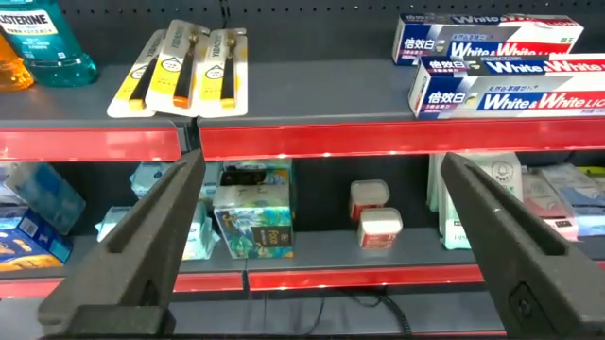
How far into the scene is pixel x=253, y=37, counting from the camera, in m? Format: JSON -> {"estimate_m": 0.497}
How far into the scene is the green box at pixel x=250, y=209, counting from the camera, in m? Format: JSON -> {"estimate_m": 0.529}
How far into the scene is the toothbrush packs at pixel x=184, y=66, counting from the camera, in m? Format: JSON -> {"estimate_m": 0.399}
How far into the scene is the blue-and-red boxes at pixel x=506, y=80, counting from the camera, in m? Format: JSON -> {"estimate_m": 0.325}
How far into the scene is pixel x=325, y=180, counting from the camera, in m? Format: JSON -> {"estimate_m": 0.795}
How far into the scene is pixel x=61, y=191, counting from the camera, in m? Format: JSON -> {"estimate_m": 0.674}
